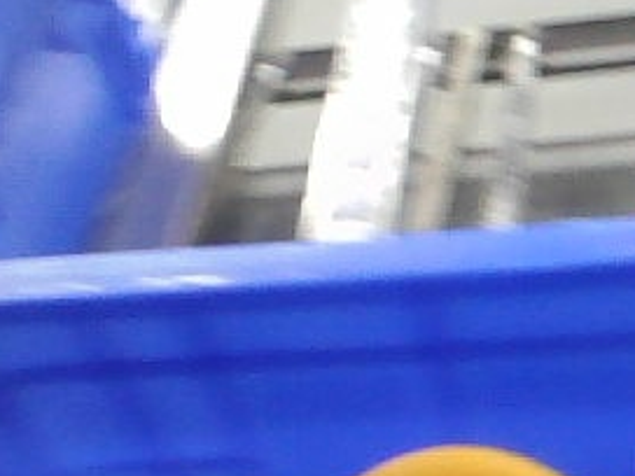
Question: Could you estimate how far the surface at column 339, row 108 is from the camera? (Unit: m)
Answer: 0.620 meters.

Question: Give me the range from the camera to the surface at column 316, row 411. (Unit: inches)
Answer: 13.5 inches.

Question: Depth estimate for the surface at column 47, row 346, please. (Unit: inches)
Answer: 13.1 inches.

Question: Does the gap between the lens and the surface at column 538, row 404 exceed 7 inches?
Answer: Yep.

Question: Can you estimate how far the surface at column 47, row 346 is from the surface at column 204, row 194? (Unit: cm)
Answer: 24.1 centimeters.

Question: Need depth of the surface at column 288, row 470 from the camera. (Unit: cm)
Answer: 36.7 centimeters.

